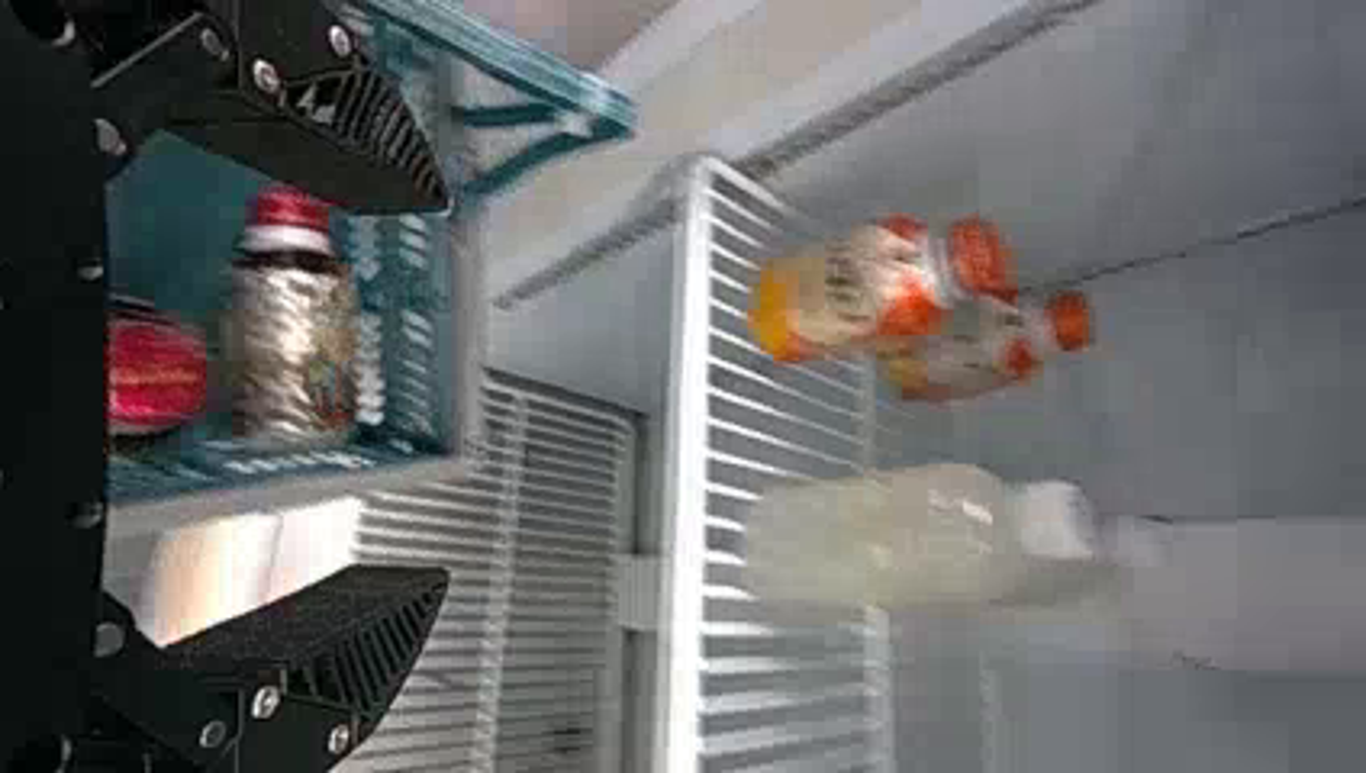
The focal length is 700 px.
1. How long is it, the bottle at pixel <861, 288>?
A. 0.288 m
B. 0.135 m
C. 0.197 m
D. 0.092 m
B
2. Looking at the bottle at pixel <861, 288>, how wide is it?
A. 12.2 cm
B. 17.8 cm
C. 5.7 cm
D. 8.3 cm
C
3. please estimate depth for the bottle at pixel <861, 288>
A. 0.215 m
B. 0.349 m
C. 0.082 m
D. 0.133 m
B
